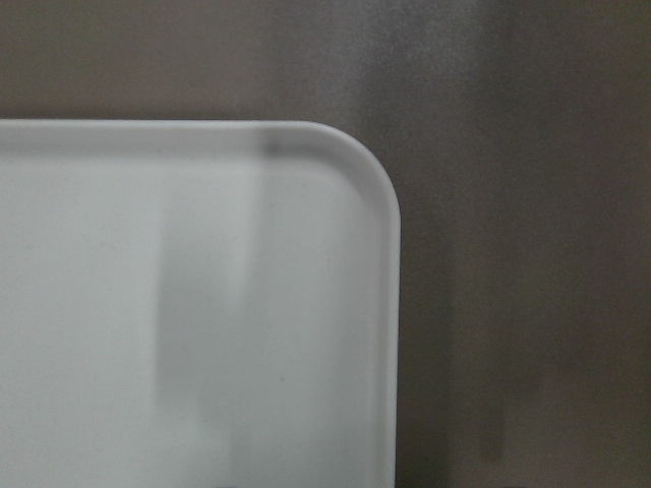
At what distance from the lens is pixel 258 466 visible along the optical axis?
0.164 m

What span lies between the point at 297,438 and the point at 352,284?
5.7 centimetres

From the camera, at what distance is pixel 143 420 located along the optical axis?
167mm

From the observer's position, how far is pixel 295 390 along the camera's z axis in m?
0.165

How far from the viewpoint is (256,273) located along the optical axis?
168 millimetres

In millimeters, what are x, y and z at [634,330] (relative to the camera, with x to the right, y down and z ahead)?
(105, 30, 160)

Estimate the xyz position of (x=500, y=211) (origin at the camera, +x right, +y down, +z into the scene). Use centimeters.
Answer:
(6.1, -1.1, 16.5)

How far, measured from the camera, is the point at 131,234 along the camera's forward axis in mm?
171

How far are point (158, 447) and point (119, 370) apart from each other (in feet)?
0.101

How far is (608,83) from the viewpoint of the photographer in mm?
165

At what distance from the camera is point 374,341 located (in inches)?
6.44

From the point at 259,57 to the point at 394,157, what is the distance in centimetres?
6.2

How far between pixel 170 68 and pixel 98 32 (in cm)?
3.2

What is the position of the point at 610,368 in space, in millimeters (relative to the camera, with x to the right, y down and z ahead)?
(97, 43, 160)

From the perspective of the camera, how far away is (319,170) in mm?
168

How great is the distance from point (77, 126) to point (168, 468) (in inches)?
5.01

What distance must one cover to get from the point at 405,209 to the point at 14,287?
14.6cm

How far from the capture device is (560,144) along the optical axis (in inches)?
6.49
